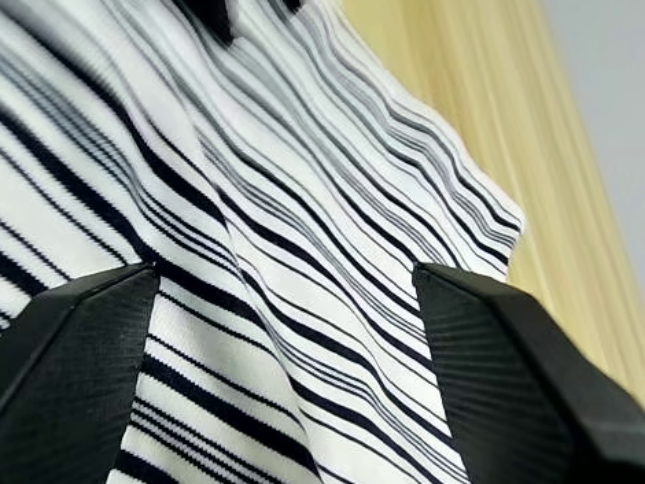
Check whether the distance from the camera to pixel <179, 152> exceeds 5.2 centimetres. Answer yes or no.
yes
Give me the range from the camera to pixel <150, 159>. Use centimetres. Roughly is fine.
Somewhere near 11 centimetres.
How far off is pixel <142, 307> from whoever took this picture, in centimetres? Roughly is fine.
Estimated at 9 centimetres.
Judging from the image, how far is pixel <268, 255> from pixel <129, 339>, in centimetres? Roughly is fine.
Looks like 5 centimetres.
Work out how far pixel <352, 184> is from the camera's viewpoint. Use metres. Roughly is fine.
I'd say 0.18 metres.
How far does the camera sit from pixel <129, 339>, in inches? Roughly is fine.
3 inches, roughly.
